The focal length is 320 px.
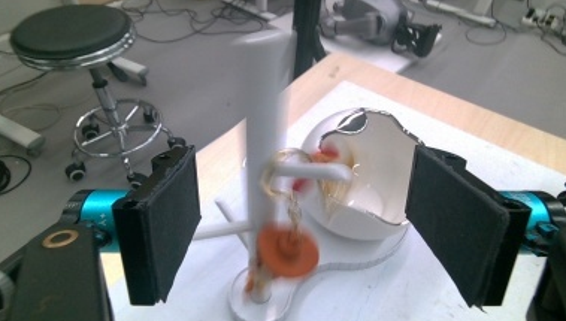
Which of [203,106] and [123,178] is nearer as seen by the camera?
[123,178]

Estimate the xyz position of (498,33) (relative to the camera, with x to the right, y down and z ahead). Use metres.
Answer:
(1.460, -0.863, 2.229)

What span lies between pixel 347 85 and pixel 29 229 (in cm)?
107.0

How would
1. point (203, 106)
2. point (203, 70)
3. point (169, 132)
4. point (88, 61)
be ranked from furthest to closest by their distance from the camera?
point (203, 70), point (203, 106), point (169, 132), point (88, 61)

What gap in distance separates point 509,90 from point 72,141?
2.133 m

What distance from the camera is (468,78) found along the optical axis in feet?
5.905

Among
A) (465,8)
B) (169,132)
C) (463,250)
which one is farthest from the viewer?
(465,8)

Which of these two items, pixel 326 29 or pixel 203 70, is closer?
pixel 203 70

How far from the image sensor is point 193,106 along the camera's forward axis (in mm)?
1459

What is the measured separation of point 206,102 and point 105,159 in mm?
502

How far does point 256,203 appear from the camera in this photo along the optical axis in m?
0.183

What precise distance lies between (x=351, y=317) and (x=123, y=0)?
2.539 meters

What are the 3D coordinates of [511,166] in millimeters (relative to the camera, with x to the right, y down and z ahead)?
(317, 8, 455)

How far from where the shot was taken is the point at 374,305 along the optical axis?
30.9 centimetres

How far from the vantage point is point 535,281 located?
340 millimetres

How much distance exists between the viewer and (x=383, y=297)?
1.035 feet

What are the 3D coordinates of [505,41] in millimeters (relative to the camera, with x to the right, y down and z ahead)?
(1466, -788, 2164)

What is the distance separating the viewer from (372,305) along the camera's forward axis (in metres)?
0.309

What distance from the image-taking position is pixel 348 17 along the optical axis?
1880mm

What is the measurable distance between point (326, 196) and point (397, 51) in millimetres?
1829

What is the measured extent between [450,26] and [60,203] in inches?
98.45

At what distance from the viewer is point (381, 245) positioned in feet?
1.110

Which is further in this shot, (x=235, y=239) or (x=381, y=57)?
(x=381, y=57)
